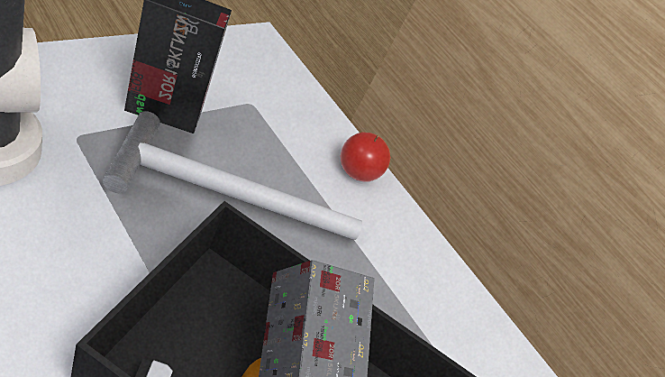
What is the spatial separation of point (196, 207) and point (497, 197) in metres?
0.66

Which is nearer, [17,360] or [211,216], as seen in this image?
[17,360]

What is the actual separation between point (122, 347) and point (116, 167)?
0.647 feet

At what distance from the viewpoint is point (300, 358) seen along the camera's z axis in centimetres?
46.1

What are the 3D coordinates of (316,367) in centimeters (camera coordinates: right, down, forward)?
(-1.2, 13.4, 46.5)

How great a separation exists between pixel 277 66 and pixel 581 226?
1.869 ft

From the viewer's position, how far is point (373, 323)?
60.5 cm

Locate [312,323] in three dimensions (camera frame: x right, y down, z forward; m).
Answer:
(-0.016, 0.103, 0.474)

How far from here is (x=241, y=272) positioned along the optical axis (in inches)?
25.73

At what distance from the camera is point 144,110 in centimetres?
74.2

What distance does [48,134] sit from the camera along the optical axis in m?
0.68

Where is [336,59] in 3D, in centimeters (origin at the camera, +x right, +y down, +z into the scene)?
(1.7, -54.7, 264.0)

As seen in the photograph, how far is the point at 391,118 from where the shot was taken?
1319 mm

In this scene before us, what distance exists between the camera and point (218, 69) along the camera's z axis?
0.86m

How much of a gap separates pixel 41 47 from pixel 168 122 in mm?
187

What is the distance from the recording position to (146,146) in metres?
0.69

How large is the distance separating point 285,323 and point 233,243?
16.2 cm

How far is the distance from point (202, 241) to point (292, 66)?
1.324 feet

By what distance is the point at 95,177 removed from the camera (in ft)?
2.19
